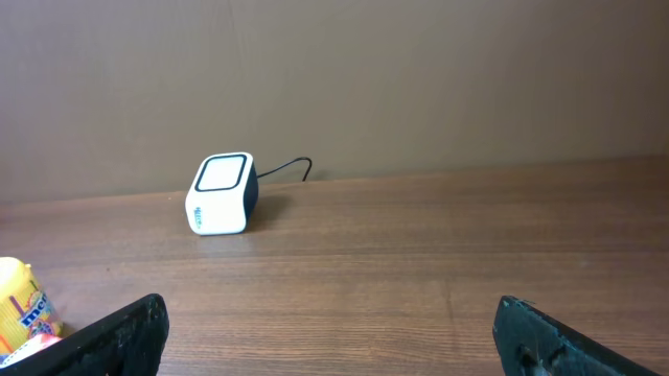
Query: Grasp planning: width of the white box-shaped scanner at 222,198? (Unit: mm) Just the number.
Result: 101
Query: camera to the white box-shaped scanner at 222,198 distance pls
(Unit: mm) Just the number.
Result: 487
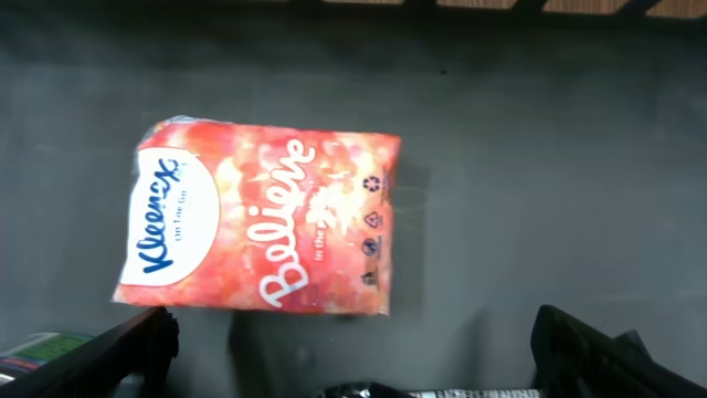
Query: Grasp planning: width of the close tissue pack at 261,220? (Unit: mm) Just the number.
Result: 70
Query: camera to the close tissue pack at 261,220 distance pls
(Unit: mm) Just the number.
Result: 94
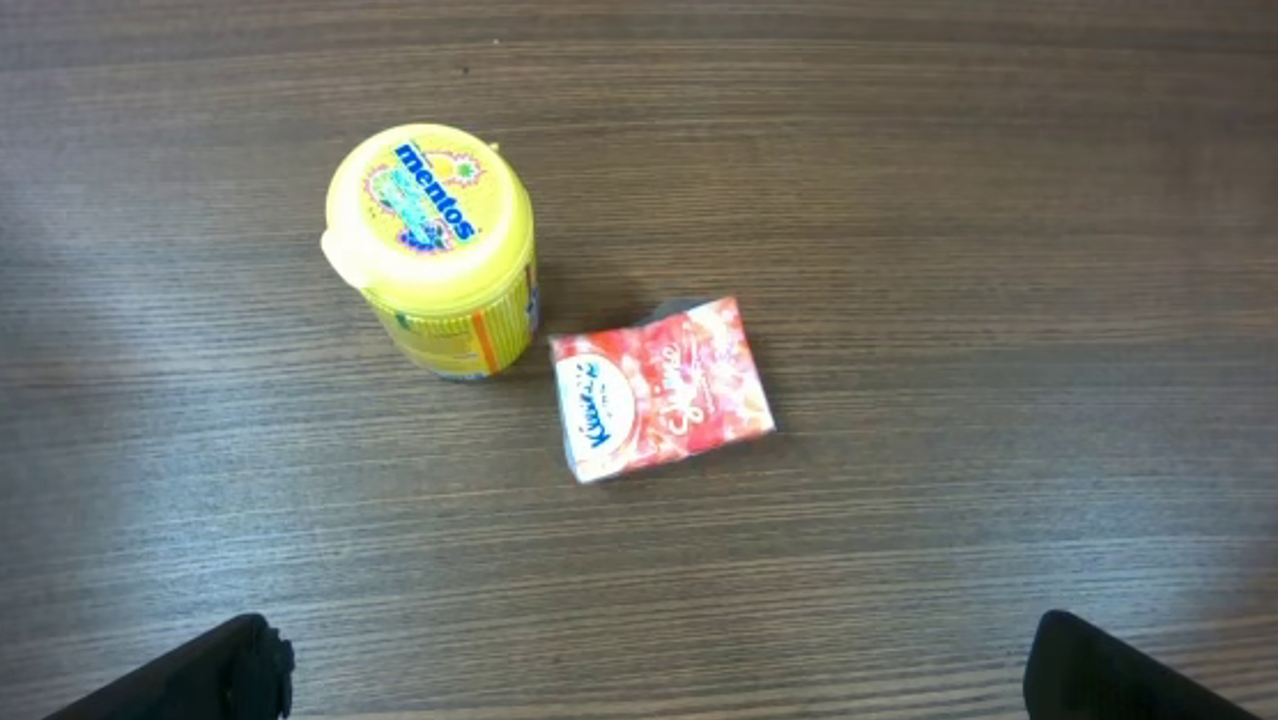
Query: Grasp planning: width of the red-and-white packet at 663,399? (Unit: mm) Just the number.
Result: 49
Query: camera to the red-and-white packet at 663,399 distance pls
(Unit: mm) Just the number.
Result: 261
